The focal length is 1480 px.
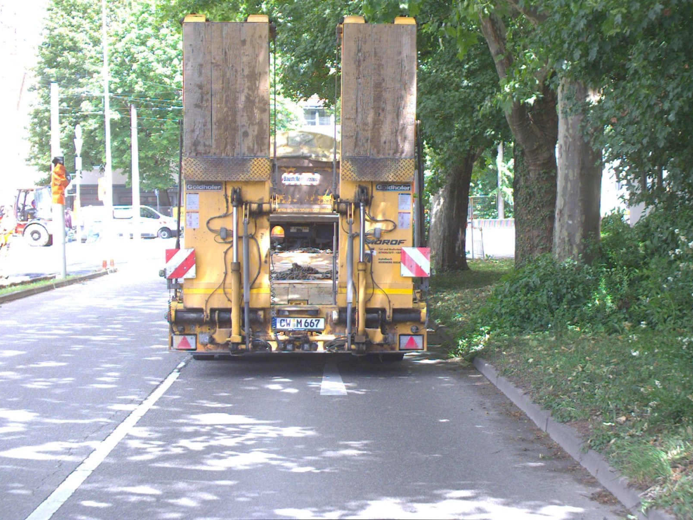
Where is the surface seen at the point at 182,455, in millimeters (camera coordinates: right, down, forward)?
(-1077, 1280, 9796)

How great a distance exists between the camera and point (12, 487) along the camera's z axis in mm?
8450

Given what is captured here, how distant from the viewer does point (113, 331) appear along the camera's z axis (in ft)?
66.1

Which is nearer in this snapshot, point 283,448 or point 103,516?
point 103,516

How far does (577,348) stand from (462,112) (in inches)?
394

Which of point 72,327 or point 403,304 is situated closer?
point 403,304

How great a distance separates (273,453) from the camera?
32.1 ft

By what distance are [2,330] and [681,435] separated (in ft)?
42.3

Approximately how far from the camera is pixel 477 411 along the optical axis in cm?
1206

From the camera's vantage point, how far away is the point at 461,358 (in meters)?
16.7

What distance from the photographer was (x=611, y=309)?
1642 centimetres

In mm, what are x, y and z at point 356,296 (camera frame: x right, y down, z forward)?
(92, 337, 13990)

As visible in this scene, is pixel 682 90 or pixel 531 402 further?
pixel 531 402

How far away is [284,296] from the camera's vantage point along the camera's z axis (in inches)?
574

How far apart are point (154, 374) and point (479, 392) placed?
10.8ft

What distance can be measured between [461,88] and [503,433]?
1448 centimetres

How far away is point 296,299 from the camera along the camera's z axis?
48.2ft

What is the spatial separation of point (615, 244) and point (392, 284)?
4.27 meters

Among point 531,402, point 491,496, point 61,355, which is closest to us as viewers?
point 491,496

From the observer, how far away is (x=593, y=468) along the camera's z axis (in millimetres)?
9093

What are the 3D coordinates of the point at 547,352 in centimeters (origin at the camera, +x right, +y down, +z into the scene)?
(199, 91, 1469)

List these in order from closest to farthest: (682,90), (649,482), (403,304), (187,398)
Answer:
(649,482)
(682,90)
(187,398)
(403,304)

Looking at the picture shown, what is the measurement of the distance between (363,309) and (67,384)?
2856mm
